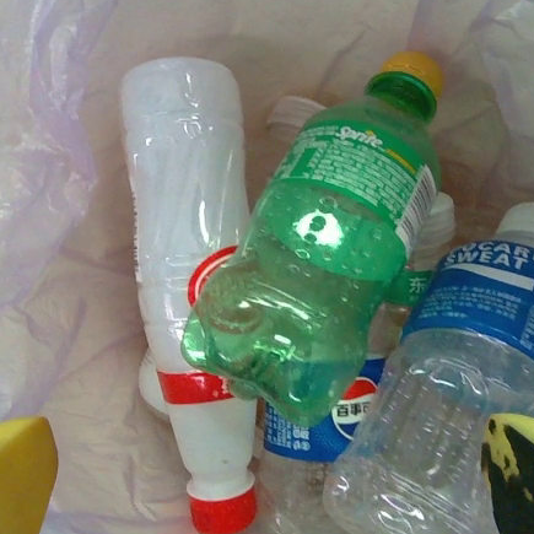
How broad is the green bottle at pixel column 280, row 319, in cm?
5.6
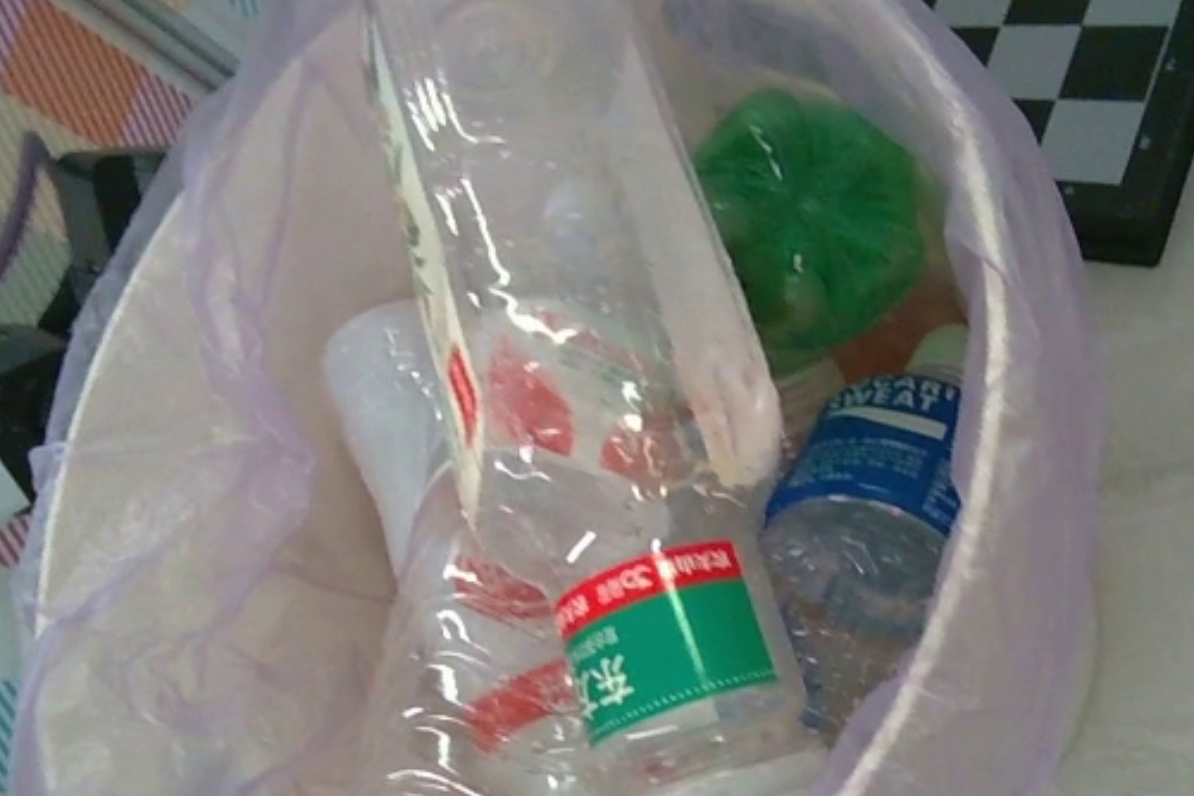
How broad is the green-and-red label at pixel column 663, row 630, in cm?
3.3
